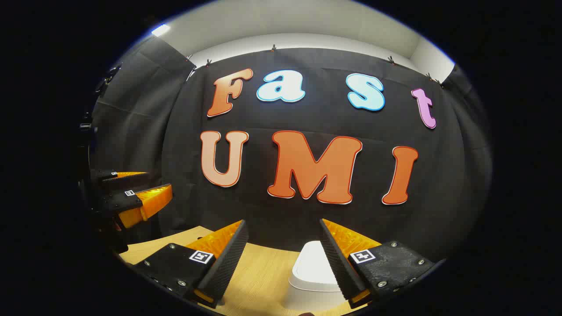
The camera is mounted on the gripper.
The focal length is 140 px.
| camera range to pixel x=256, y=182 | 0.59 m |
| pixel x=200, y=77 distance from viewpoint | 0.66 m |
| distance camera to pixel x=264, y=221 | 0.60 m |
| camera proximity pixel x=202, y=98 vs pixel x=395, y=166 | pixel x=395, y=166 |
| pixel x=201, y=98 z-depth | 0.68 m |
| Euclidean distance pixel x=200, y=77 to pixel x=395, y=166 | 1.24 m |
